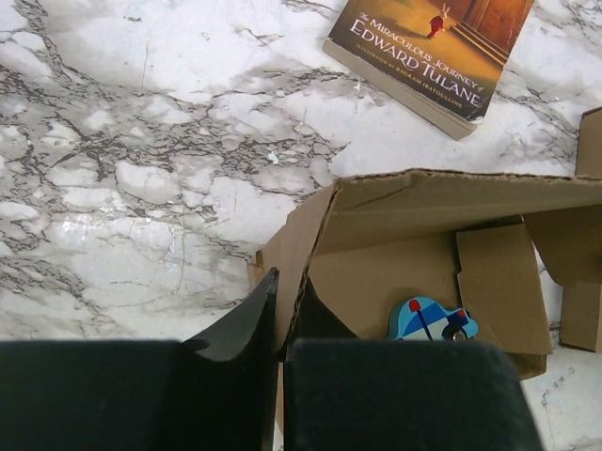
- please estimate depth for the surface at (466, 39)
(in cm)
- 27.8 cm
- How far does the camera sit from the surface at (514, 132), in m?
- 0.307 m
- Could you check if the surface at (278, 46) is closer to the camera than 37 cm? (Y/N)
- Y
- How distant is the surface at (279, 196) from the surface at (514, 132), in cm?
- 20.9 cm
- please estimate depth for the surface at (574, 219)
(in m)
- 0.202 m
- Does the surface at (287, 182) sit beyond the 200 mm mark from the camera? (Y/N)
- Y
